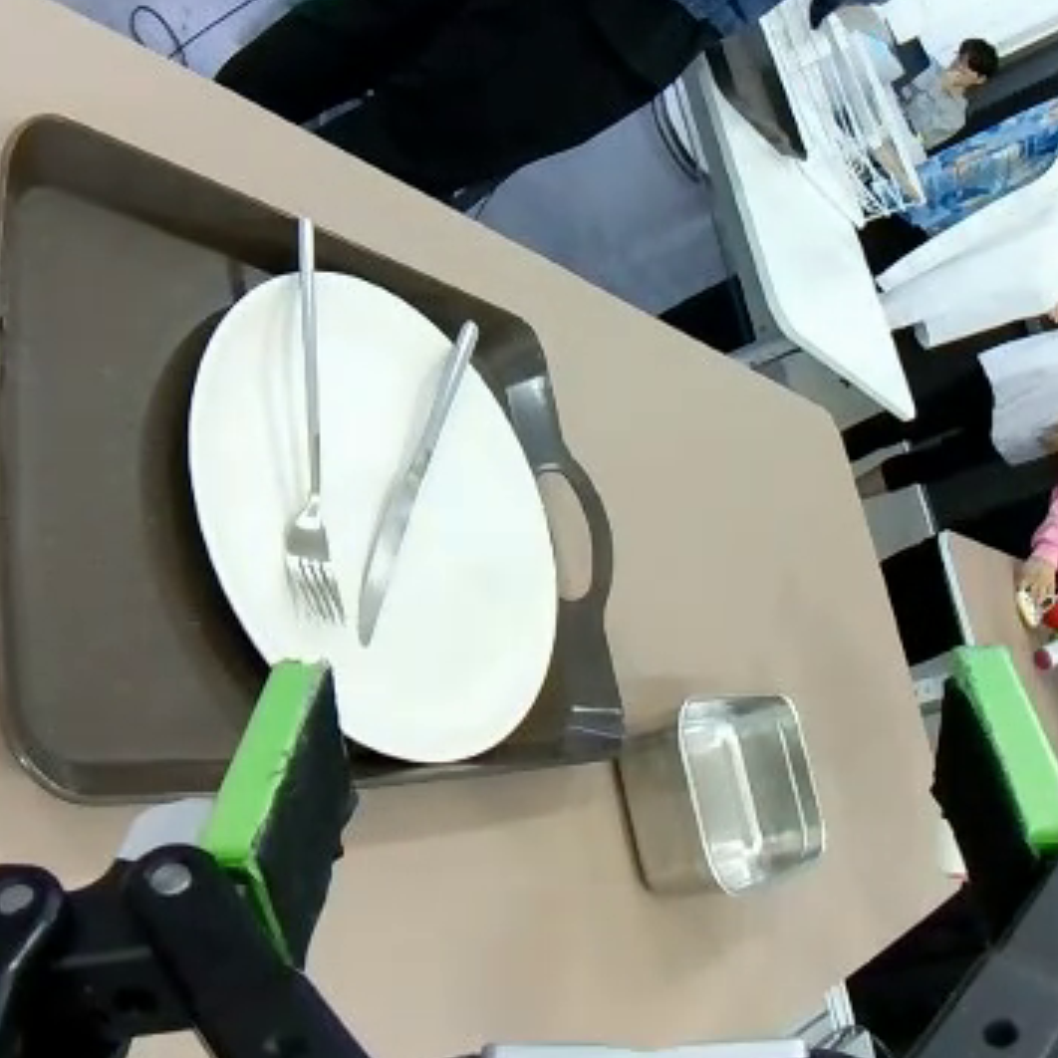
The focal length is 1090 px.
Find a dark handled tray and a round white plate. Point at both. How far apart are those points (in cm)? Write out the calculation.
Dark handled tray: at (130, 670), depth: about 38.4 cm
Round white plate: at (446, 676), depth: about 52.4 cm
Offset in the image plane: about 11.0 cm
Depth offset = 52.4 - 38.4 = 14.0 cm
Straight-line distance = sqrt(offset in the image plane^2 + depth offset^2) = sqrt(11.0^2 + 14.0^2) = 17.8 cm
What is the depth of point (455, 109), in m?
1.187
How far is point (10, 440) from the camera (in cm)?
37.5
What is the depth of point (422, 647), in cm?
52.1
